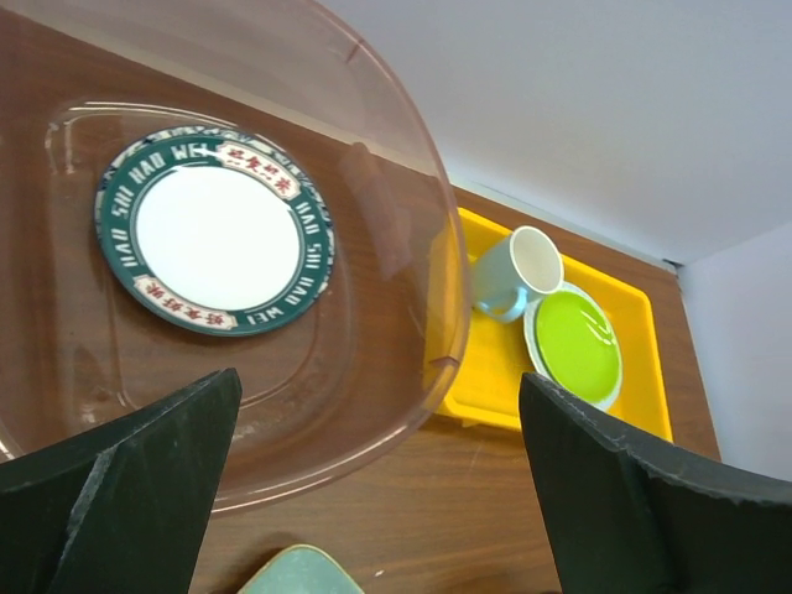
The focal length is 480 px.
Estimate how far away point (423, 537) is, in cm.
47.2
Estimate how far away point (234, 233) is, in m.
0.465
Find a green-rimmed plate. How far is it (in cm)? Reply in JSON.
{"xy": [215, 228], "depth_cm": 45.8}
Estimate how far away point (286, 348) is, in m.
0.464
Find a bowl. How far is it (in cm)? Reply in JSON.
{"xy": [100, 74], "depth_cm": 45.9}
